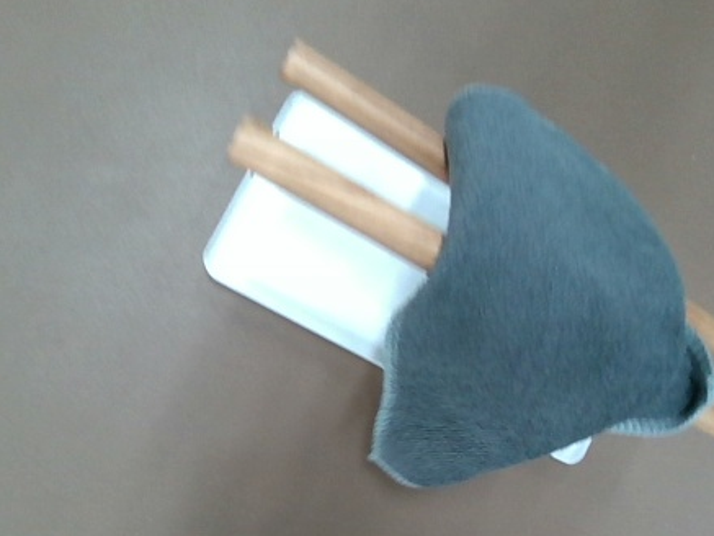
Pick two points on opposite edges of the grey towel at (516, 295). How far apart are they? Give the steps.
Actual size ≈ 14.7 cm
Edges: (468, 88), (552, 449)
Size in the image = sqrt((552 - 468)^2 + (449 - 88)^2) = 371 px
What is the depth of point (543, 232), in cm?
21.2
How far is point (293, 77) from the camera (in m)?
0.226
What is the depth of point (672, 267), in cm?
22.6
